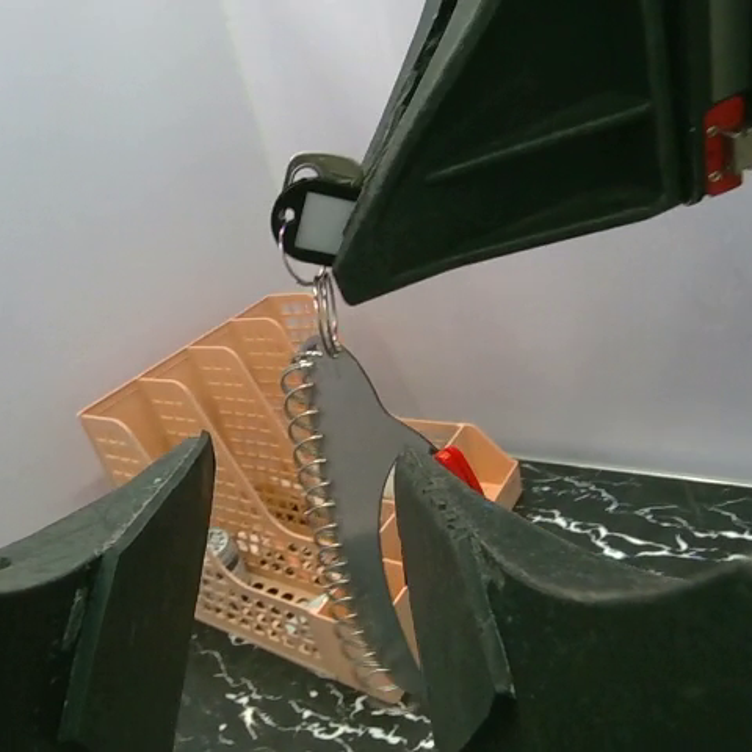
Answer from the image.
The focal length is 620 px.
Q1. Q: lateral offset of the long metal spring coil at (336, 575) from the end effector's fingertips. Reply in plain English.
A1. Roughly 1.0 cm to the right for the long metal spring coil at (336, 575).

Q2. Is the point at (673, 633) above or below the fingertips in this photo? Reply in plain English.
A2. In the photo, the point at (673, 633) is below the fingertips.

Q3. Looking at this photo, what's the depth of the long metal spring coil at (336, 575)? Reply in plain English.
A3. 18.2 cm, roughly.

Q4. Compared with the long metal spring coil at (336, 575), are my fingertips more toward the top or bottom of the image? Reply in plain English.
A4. The fingertips are closer to the top edge than the long metal spring coil at (336, 575).

